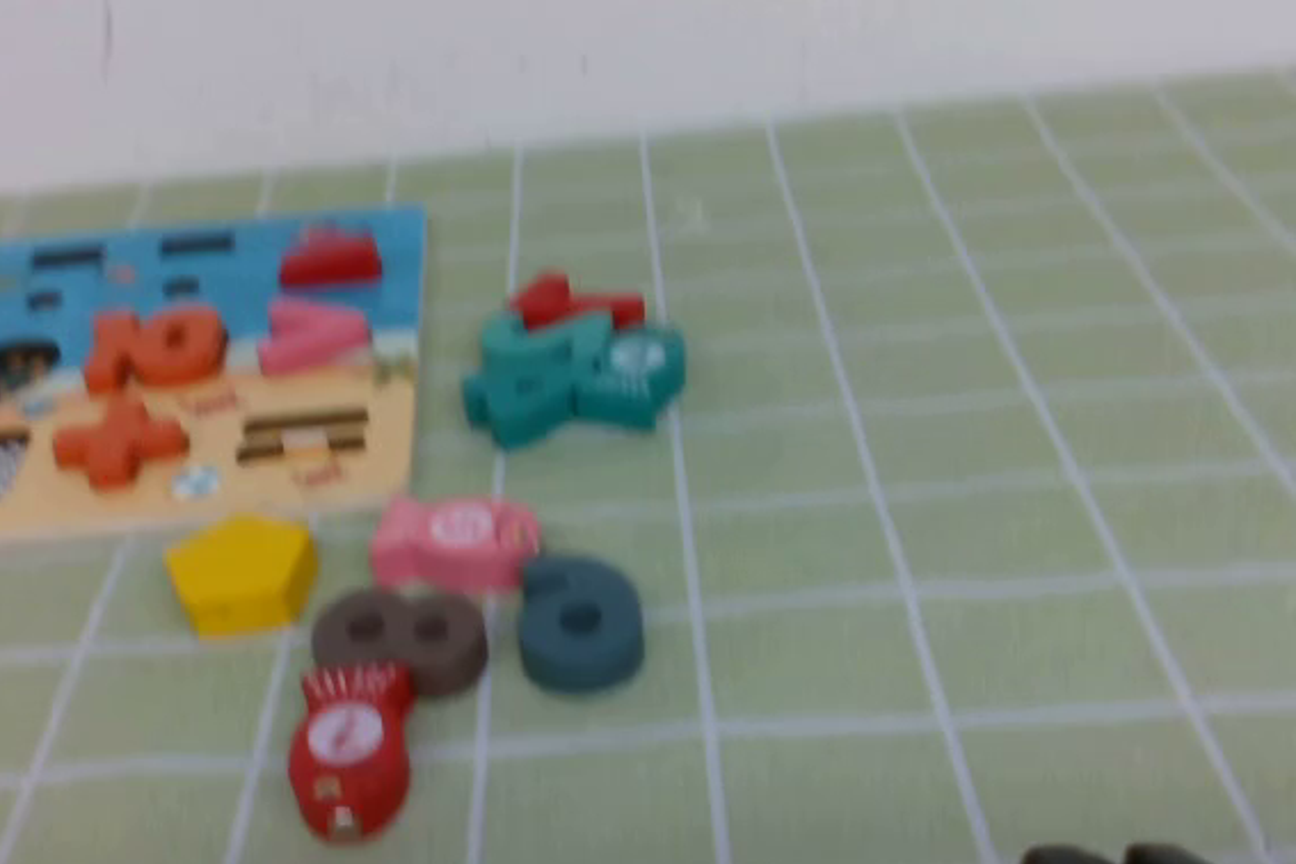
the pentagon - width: 3.5 cm
